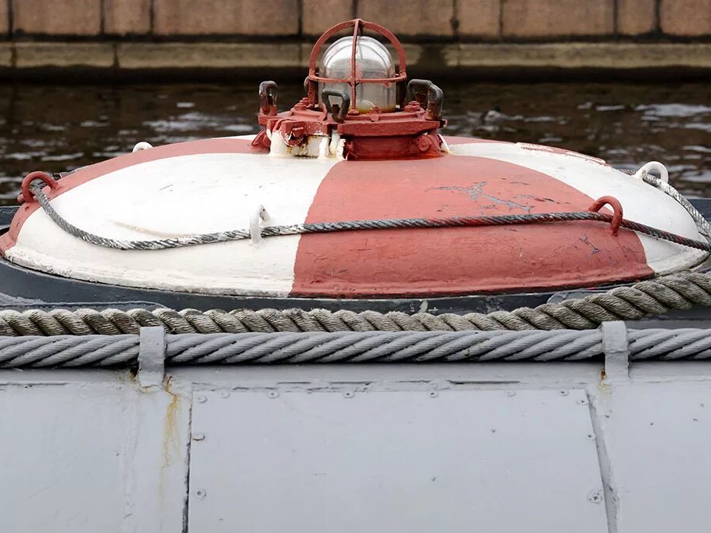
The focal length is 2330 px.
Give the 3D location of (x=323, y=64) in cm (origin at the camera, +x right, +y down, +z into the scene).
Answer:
(-10, -63, 723)

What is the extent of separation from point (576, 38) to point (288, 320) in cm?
2546

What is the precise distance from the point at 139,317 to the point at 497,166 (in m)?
1.88

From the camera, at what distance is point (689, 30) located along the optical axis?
30268 millimetres

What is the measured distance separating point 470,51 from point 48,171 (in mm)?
10659

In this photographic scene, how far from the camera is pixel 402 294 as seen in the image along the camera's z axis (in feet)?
19.3

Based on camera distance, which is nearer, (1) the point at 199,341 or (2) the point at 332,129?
(1) the point at 199,341

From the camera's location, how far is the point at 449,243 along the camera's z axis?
19.5 ft

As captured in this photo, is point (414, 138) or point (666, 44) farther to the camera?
point (666, 44)

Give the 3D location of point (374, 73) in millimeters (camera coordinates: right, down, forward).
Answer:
(57, -584, 7047)

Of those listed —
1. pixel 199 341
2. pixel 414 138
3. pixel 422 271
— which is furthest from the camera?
pixel 414 138

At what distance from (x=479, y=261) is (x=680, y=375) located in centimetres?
103

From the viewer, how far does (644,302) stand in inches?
213

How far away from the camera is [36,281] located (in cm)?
638

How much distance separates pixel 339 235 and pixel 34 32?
80.9 feet

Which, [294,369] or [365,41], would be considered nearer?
[294,369]

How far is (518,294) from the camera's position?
591 centimetres

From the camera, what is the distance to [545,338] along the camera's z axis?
5.00 m

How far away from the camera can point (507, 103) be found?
27079 mm

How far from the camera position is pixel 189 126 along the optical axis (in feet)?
81.6

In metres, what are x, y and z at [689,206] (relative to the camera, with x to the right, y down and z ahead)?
(1.04, -0.19, 7.23)

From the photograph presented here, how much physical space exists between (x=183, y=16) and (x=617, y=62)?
563cm

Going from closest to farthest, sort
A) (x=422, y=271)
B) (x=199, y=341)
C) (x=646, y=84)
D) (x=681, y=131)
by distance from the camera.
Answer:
(x=199, y=341), (x=422, y=271), (x=681, y=131), (x=646, y=84)
